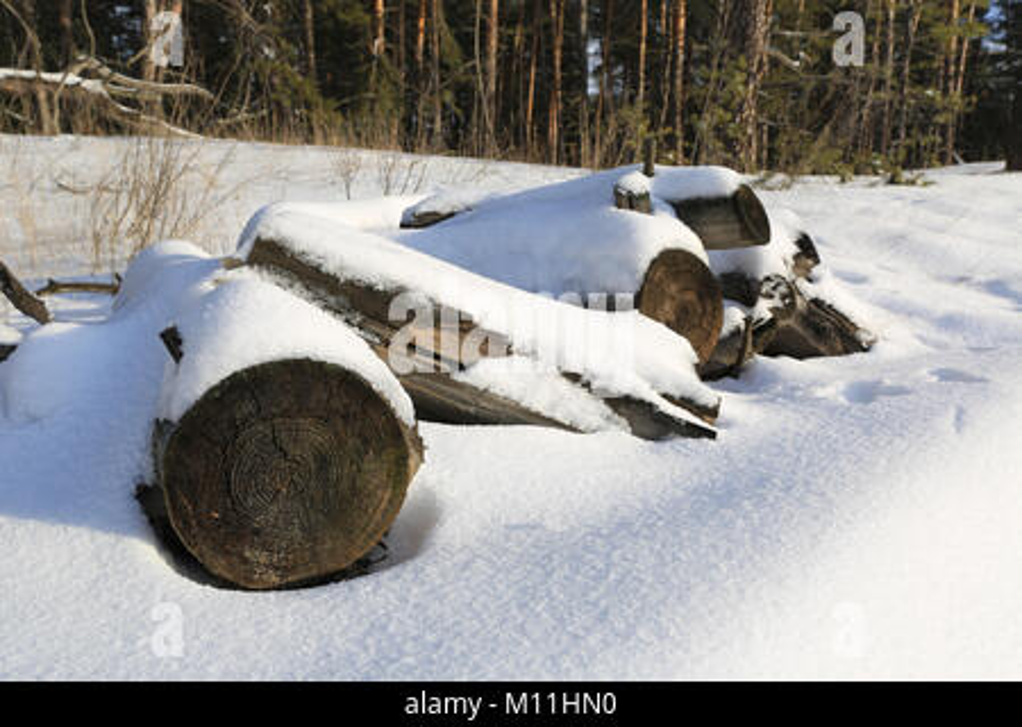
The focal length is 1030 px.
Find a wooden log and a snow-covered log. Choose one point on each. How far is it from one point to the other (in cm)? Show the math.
Wooden log: at (434, 353), depth ~ 194.1 cm
Snow-covered log: at (484, 332), depth ~ 196.9 cm
Difference in the image plane ~ 10.1 cm
Depth difference = 196.9 - 194.1 = 2.8 cm
Total distance = sqrt(difference in the image plane**2 + depth difference**2) = sqrt(10.1**2 + 2.8**2) = 10.5 cm
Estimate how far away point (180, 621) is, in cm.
152.8
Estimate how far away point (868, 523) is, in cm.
167.9
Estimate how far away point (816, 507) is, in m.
1.72
